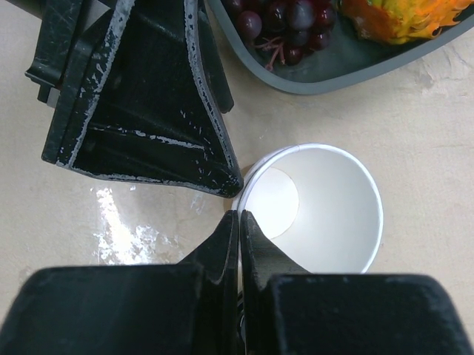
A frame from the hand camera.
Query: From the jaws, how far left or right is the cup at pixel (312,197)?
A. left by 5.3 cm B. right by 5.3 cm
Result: B. right by 5.3 cm
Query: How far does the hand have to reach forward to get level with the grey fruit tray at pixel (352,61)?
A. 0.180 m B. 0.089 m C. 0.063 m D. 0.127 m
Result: A. 0.180 m
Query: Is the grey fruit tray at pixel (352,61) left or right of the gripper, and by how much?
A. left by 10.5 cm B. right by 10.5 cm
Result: B. right by 10.5 cm
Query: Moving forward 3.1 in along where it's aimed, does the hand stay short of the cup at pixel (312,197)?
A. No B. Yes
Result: A. No
